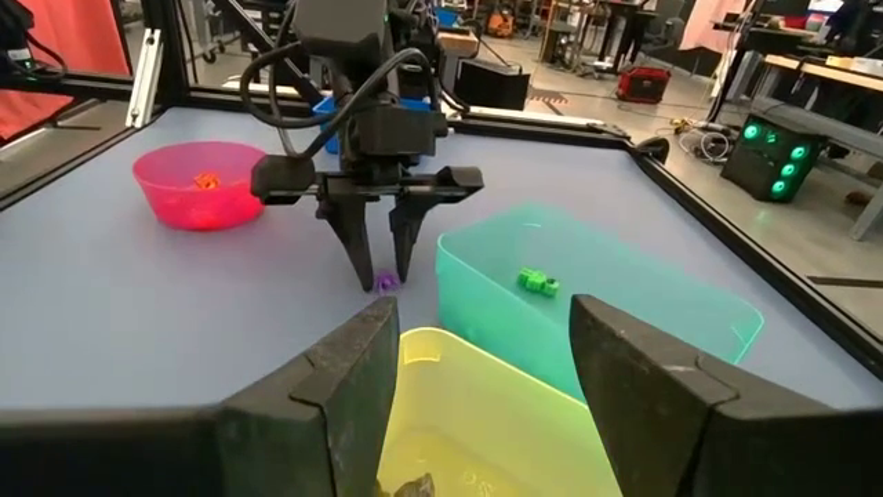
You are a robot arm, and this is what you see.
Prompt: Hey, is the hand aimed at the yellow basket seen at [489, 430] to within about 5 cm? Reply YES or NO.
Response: NO

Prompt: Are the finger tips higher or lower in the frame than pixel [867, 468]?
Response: higher

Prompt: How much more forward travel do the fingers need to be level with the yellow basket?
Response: 8.9 cm

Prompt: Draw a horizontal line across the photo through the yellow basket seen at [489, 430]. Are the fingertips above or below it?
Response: above

